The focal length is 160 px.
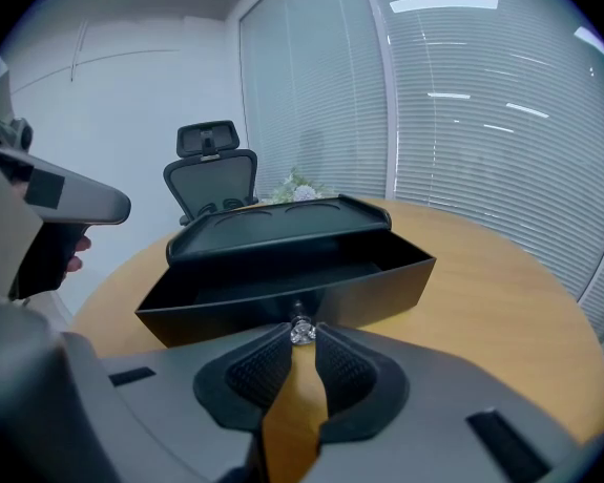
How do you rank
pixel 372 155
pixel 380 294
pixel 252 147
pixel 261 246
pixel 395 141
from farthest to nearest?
1. pixel 252 147
2. pixel 372 155
3. pixel 395 141
4. pixel 261 246
5. pixel 380 294

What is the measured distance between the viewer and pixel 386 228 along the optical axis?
6.00 inches

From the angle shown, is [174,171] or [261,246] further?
[174,171]

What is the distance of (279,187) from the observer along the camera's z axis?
41.7 cm

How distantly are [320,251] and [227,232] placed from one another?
3.95 inches

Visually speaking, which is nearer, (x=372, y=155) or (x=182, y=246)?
(x=182, y=246)

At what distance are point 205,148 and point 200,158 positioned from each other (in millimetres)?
55

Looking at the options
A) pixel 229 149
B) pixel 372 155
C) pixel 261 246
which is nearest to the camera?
pixel 261 246

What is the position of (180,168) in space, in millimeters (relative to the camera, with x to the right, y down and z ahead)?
(-575, -352, 613)

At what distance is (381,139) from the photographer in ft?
1.784

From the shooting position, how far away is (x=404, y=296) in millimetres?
124

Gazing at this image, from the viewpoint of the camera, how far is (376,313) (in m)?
0.125

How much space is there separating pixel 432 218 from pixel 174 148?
4.911 ft

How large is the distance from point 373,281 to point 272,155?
43.32 inches

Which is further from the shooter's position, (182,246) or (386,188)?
(386,188)

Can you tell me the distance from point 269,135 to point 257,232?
3.490ft

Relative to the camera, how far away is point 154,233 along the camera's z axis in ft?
3.020

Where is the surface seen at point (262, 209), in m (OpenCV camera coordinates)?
(-0.058, -0.047, 0.225)

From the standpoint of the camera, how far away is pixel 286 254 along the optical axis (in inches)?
5.64

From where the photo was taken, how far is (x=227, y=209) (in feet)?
2.957

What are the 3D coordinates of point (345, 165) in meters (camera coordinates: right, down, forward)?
(0.202, -0.360, 0.699)

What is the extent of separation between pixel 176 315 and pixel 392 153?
29.29 inches

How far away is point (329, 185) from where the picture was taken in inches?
31.51
